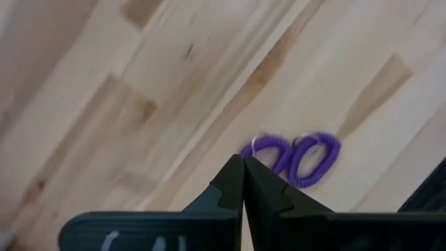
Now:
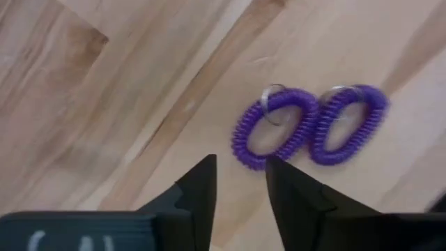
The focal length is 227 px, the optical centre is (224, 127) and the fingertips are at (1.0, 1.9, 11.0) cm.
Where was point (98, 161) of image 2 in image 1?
[145, 181]
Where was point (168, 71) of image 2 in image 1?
[194, 121]
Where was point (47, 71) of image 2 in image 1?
[119, 129]
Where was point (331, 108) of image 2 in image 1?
[300, 148]
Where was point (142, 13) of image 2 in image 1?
[178, 91]
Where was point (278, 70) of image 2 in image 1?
[263, 123]
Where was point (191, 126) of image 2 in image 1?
[205, 159]
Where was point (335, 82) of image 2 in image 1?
[302, 131]
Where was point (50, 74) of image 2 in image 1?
[120, 130]
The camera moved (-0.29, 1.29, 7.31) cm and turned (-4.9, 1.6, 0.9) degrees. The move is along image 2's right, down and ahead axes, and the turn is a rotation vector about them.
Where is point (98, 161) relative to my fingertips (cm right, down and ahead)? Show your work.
Same point in image 1: (145, 181)
Lens distortion: small
Corrected for the turn = (145, 181) rotated by (4.9, -1.6, -0.9) degrees = (140, 163)
Shift in x = 140 - 98 = 42 px
Pixels from centre = 140 - 224 = -84 px
Depth = (focal length * move right - pixels from centre * move ahead) / shift = (227 * (-0.29) - (-84) * 7.31) / 42 = (-65.83 - (-614.04)) / 42 = 548.21 / 42 = 13.1 cm
Right of the camera = (x - centre x) * depth / focal length = (98 - 224) * 13.1 / 227 = -7.3 cm
Down from the camera = (y - centre y) * depth / focal length = (161 - 127) * 13.1 / 227 = 2.0 cm
Offset = (right, down, depth) - fingertips = (-7.3, 2.0, 13.1) - (1.0, 1.9, 11.0) = (-8.3, 0.1, 2.1) cm
Between the fingers? no
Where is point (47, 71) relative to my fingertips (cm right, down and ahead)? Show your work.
Same point in image 1: (119, 129)
Lens distortion: small
Corrected for the turn = (119, 129) rotated by (4.9, -1.6, -0.9) degrees = (111, 111)
Shift in x = 111 - 47 = 64 px
Pixels from centre = 111 - 224 = -113 px
Depth = (focal length * move right - pixels from centre * move ahead) / shift = (227 * (-0.29) - (-113) * 7.31) / 64 = (-65.83 - (-826.03)) / 64 = 760.2 / 64 = 11.9 cm
Right of the camera: about -9.5 cm
Down from the camera: about -3.0 cm
Offset = (right, down, depth) - fingertips = (-9.5, -3.0, 11.9) - (1.0, 1.9, 11.0) = (-10.5, -4.9, 0.9) cm
Between the fingers? no
